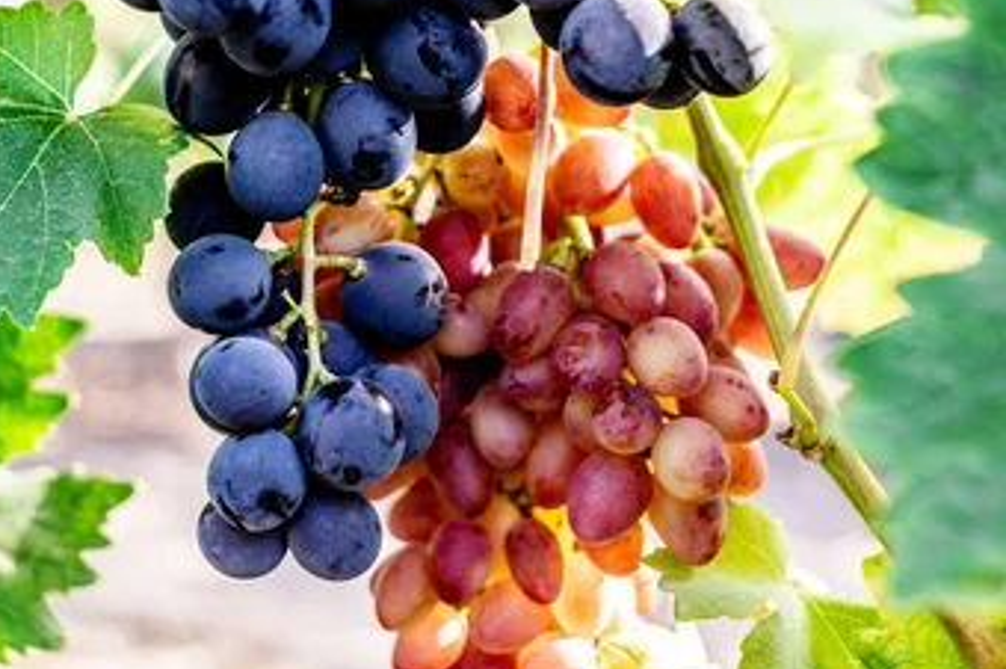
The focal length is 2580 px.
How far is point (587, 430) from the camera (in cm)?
55.0
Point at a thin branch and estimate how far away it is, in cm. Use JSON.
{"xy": [539, 161], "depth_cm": 53.0}
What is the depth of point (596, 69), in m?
0.455
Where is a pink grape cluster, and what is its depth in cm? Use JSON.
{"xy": [551, 504], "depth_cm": 55.8}
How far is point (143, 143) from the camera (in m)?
0.504
